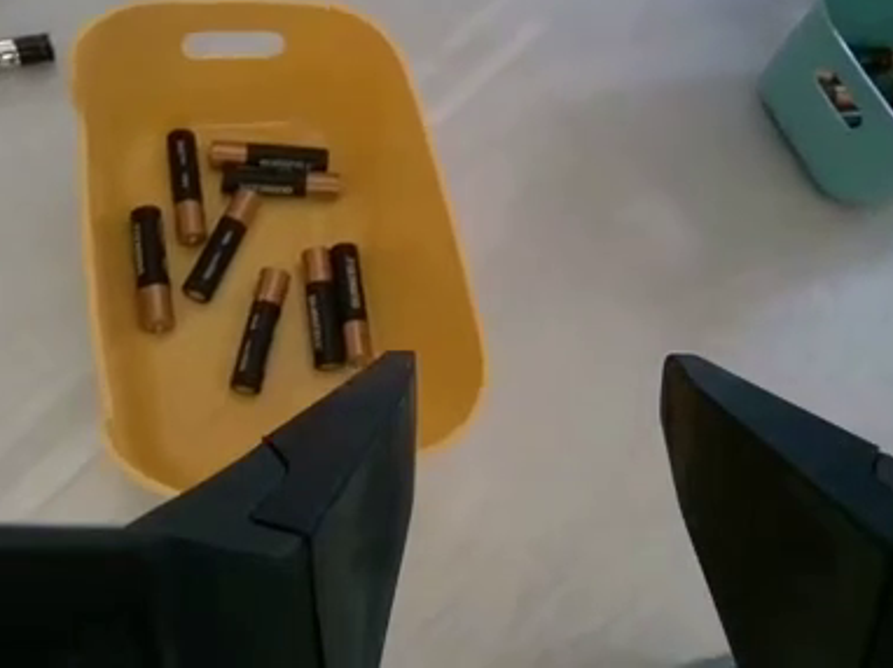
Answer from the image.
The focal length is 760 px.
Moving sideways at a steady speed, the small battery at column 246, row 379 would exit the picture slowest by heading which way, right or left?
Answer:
right
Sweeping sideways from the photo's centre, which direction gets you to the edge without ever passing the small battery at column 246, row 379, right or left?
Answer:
right
